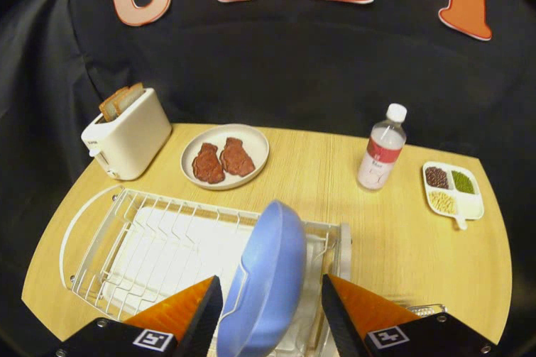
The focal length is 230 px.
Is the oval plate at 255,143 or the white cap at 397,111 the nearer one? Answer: The white cap is closer.
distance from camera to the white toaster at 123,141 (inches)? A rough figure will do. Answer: About 15 in.
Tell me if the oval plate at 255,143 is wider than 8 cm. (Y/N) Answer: Y
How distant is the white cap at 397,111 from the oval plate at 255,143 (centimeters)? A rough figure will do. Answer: ~31 cm
